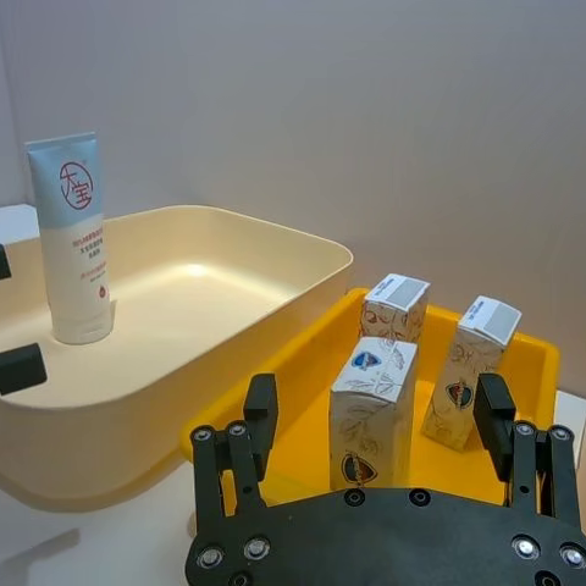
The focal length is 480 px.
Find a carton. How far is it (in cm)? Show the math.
Position in the image: (487, 324)
Edge pixels: (438, 440), (497, 301)
Size in pixels = √((497 − 438)² + (440 − 301)²) = 151 px
Physical size ≈ 11.2 cm
Distance from the camera = focal length × physical size / size in pixels = 480 × 11.2 / 151 = 35.6 cm
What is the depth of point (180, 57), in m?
0.539
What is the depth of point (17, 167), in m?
0.754
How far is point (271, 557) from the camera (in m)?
0.109
